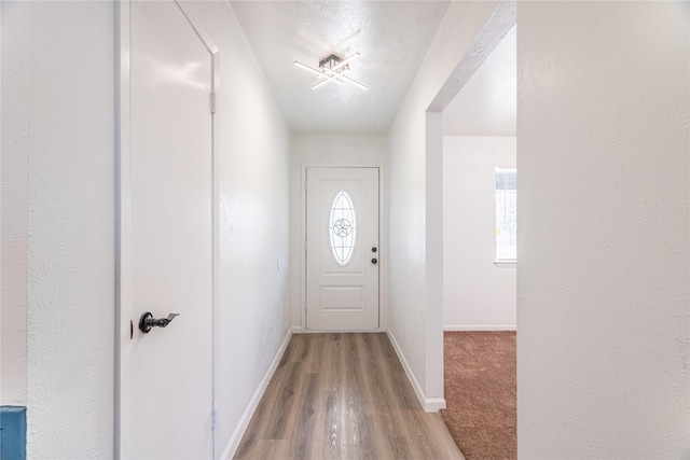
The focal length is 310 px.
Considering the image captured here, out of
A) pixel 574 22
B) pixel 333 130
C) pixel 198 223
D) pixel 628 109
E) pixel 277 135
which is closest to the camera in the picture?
pixel 628 109

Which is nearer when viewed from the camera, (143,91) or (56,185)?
(56,185)

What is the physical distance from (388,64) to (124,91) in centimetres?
193

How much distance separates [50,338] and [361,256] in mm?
3474

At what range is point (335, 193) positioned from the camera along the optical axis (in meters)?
4.02

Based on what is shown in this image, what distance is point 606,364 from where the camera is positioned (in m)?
0.71

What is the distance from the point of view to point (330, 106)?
3.07m

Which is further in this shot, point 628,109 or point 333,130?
point 333,130

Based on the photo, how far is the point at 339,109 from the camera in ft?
10.3

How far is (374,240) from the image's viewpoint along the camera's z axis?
4023mm

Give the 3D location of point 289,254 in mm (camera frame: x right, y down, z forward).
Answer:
(-701, 313, 3887)

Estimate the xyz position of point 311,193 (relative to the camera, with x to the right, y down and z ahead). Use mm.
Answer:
(-442, -477, 4008)

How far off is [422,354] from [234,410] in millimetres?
1317

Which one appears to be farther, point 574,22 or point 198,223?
point 198,223

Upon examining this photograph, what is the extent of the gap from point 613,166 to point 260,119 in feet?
7.40

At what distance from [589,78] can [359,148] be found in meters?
3.34

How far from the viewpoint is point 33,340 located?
616mm

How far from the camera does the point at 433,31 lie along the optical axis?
1934 millimetres

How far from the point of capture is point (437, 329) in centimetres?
217

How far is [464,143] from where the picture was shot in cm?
395

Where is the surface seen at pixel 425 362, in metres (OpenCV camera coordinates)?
(0.57, 0.94, 2.19)

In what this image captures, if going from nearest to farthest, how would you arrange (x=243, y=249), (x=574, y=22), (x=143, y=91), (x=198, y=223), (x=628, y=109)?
(x=628, y=109)
(x=574, y=22)
(x=143, y=91)
(x=198, y=223)
(x=243, y=249)

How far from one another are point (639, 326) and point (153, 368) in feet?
4.36
